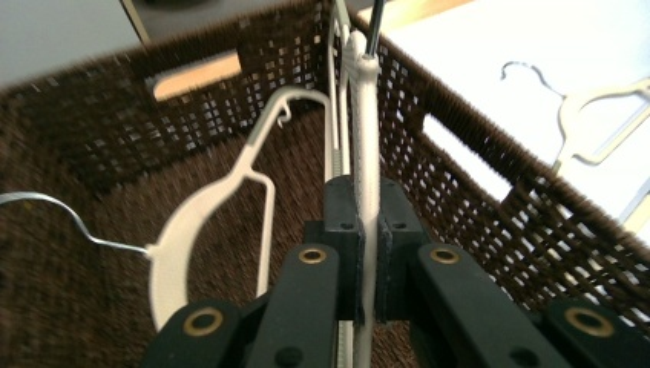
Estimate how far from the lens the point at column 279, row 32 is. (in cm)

approximately 29.2 centimetres

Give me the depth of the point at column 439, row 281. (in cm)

approximately 6.5 centimetres

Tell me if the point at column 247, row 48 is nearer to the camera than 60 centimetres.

yes

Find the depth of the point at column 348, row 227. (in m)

approximately 0.083 metres

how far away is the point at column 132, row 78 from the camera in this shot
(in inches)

approximately 9.9 inches

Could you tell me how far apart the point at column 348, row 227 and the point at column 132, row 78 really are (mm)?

approximately 246 millimetres

